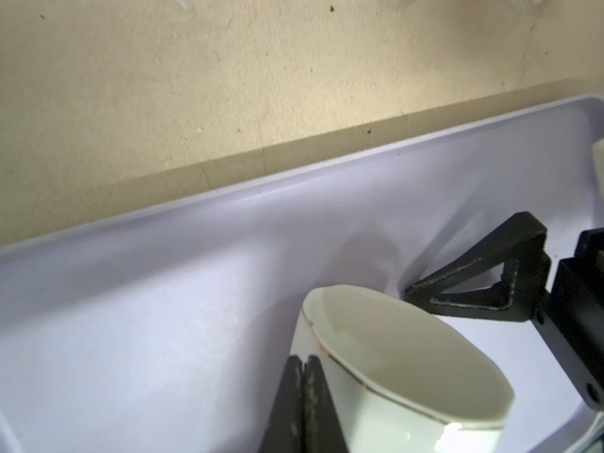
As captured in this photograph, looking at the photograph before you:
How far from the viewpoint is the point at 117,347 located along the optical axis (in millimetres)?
132

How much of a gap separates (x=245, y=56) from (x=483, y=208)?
0.16m

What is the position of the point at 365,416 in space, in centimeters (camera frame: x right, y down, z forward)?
(2.0, 5.6, 9.9)

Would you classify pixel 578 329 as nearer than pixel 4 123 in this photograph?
No

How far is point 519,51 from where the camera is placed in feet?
0.58

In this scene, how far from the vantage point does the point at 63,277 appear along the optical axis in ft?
0.39

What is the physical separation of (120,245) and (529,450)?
13.02 inches

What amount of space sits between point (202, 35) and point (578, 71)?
0.822ft

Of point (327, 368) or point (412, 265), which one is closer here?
point (327, 368)

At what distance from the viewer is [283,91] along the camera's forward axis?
5.31 inches

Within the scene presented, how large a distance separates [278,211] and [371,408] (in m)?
0.08

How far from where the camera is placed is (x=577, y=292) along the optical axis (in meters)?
0.14

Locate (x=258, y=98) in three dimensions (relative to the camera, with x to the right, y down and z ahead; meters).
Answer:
(-0.020, -0.055, 0.132)

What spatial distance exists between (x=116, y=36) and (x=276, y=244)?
0.10 metres

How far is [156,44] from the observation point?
0.12 m

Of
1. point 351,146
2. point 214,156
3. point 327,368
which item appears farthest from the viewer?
point 351,146

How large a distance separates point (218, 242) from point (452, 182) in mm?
137

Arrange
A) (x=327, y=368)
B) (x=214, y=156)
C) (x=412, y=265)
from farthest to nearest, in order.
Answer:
(x=412, y=265) > (x=214, y=156) > (x=327, y=368)

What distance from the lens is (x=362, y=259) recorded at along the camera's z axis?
0.16 m

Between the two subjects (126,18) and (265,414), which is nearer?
(126,18)

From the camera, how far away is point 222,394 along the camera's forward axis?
0.15m

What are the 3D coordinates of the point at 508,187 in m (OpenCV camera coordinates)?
(0.135, -0.025, 0.190)

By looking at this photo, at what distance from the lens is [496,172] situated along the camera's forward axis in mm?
184
